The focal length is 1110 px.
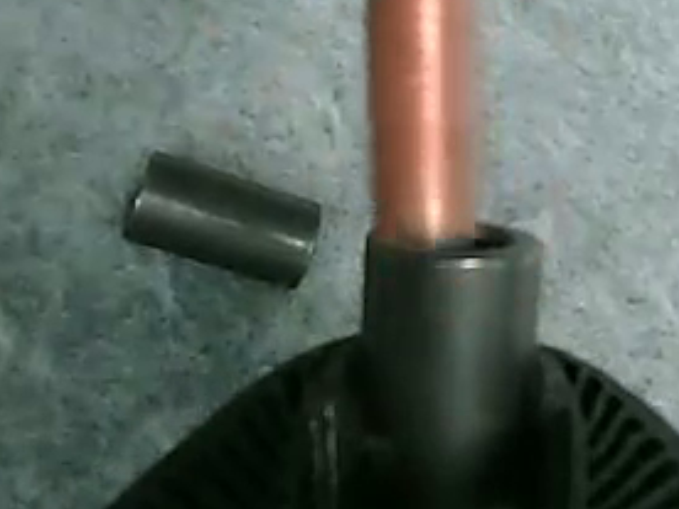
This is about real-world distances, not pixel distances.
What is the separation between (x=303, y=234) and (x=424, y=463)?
99 millimetres

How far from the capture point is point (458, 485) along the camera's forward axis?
11.6cm

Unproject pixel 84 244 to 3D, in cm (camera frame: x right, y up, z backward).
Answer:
(-4.5, 0.2, -21.0)

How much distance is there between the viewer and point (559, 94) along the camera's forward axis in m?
0.275

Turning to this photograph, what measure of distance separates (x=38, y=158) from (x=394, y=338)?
120 millimetres

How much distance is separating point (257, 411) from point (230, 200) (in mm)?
98

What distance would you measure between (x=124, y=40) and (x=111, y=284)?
58mm

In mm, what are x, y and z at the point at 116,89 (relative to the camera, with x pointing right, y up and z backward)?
(-44, 33, -230)

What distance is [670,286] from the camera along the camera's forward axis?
0.252 m

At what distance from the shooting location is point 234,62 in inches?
9.63

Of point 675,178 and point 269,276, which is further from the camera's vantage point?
point 675,178

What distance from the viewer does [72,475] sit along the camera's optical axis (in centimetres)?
18.8

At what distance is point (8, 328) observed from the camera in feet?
0.649

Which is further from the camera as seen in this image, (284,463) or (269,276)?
(269,276)

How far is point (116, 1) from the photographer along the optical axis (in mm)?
243

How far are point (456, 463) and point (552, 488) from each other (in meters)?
0.010

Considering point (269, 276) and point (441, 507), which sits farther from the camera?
point (269, 276)

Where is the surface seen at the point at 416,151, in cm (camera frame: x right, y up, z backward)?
(0.8, 1.1, -11.9)

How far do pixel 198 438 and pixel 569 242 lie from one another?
154 mm

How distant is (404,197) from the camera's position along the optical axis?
0.394 ft

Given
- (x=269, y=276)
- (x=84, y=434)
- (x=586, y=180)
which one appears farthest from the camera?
(x=586, y=180)

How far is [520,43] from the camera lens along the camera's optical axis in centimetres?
28.1

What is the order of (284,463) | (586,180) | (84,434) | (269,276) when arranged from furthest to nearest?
(586,180), (269,276), (84,434), (284,463)
